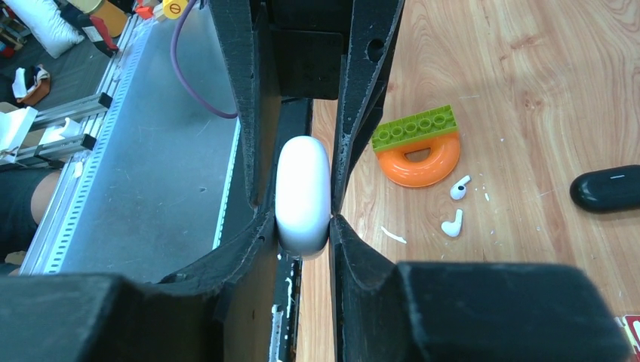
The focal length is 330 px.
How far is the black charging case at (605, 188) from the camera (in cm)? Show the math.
Actual size ≈ 3.7 cm
Edge pixels: (603, 170), (608, 211)
Size in the image = √((608 - 603)² + (211 - 170)²) = 41 px
Distance from the camera = focal length · actual size / size in the image = 330 · 3.7 / 41 = 29.8 cm
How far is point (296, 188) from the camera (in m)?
0.126
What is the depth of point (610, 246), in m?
0.284
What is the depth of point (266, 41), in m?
0.155
